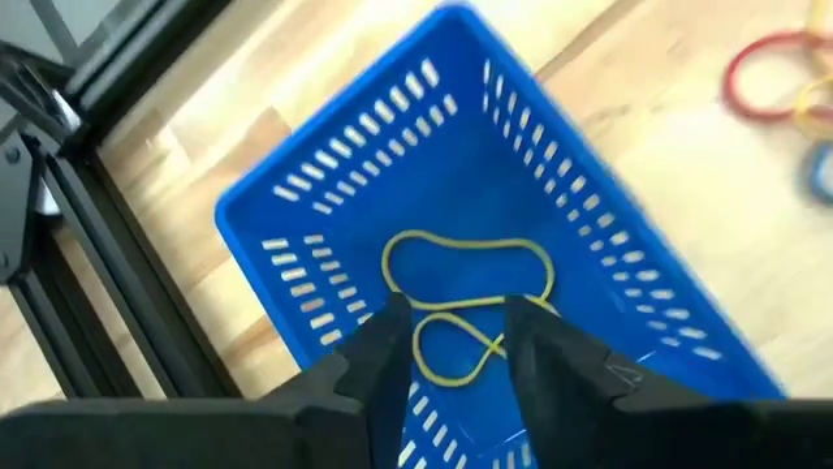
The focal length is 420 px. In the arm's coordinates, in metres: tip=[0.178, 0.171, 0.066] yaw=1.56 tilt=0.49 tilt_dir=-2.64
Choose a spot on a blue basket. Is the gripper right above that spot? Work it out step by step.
Blue basket: pixel (444, 151)
Spot straight below the gripper: (488, 295)
Error right in the picture ≈ -0.018 m
Error up in the picture ≈ 0.062 m
Picture right, in the arm's axes = (cos(yaw), sin(yaw)) = (cos(1.56), sin(1.56)) = (0.011, 1.000)
Picture up, in the arm's axes = (-sin(yaw), cos(yaw)) = (-1.000, 0.011)
Move = error right × picture right + error up × picture up = -0.018 × (0.011, 1.000) + 0.062 × (-1.000, 0.011) = (-0.062, -0.017) m
Target = tip + move = (0.178, 0.171) + (-0.062, -0.017) = (0.116, 0.154) m
Length of the move = √((-0.062)² + (-0.017)²) = 0.064 m
Lined up (within 0.02 m)? 0.064 ≥ 0.02, so no
